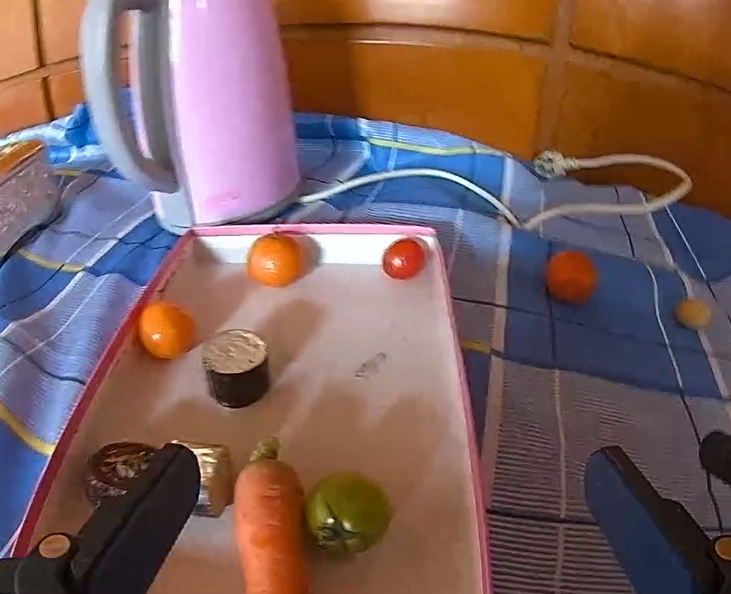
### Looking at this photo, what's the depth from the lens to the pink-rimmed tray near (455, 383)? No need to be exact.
9 in

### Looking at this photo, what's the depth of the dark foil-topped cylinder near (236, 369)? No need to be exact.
9 in

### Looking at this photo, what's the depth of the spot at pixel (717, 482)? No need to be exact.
7 in

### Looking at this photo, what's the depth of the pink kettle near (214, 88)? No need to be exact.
12 in

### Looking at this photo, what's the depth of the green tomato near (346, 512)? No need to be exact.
6 in

